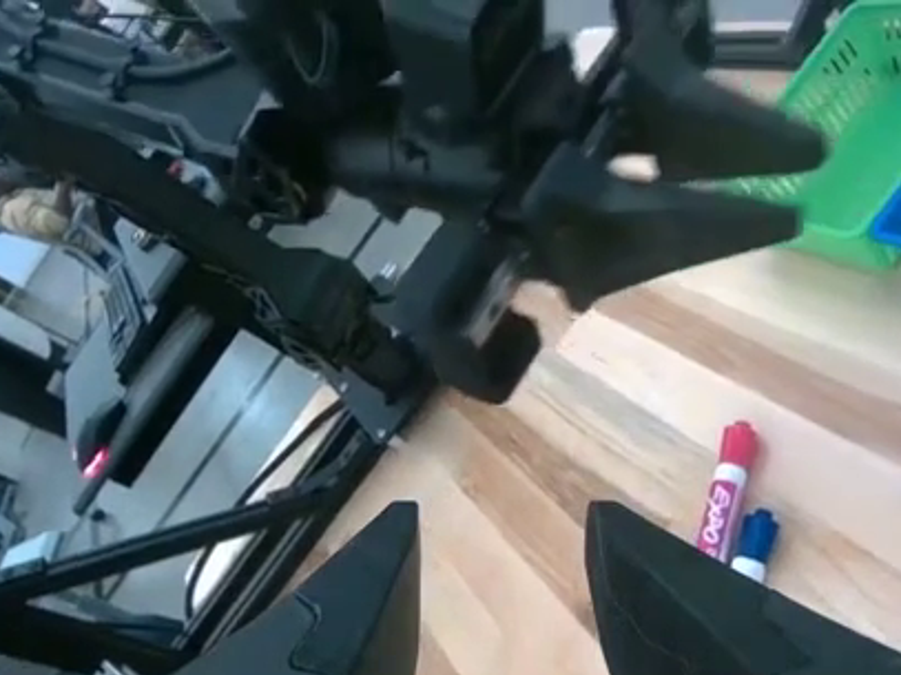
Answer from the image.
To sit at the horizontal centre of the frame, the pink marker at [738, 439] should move left.
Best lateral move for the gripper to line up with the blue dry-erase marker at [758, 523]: right.
